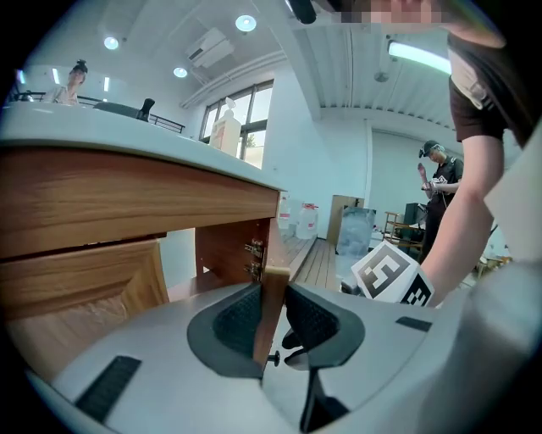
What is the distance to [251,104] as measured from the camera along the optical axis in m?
3.325

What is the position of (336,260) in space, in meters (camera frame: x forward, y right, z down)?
(1.609, 0.880, 0.596)

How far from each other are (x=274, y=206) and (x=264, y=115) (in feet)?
13.405

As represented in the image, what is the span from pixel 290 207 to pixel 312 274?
1.211 meters

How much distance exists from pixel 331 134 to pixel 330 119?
0.393m

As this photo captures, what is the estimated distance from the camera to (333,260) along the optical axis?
146.9 centimetres

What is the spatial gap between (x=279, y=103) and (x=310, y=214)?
301.3cm

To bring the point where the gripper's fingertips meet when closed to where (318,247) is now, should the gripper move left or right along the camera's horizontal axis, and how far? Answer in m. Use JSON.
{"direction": "right", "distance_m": 0.692}

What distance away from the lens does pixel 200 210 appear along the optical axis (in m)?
0.143

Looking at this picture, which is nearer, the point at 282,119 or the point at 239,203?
the point at 239,203

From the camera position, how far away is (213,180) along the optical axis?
0.500 feet

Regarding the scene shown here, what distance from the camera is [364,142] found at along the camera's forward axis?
6.574 feet

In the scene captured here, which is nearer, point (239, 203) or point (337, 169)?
point (239, 203)

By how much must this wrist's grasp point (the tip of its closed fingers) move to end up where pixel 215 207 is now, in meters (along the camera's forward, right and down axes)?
(0.054, -0.085, -0.067)

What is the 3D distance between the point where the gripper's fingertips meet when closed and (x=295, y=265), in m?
1.021

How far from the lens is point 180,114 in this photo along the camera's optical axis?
3952 mm

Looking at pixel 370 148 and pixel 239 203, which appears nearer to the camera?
pixel 239 203

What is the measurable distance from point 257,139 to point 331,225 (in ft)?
10.062

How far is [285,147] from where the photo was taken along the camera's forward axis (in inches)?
106.60

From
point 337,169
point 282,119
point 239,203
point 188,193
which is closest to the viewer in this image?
point 188,193

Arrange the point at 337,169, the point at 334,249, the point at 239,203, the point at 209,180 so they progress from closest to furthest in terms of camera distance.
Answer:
the point at 209,180 → the point at 239,203 → the point at 334,249 → the point at 337,169

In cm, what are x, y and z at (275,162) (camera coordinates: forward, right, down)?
(284.3, 7.1, -128.3)

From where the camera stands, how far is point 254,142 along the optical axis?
3.435m

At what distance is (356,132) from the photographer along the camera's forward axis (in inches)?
80.65

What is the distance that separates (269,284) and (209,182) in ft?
0.439

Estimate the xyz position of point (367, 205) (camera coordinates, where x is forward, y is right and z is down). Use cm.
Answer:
(207.0, 176.0, -22.1)

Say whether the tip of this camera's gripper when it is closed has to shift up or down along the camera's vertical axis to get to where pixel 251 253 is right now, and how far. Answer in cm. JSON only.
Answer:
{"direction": "down", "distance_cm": 5.9}
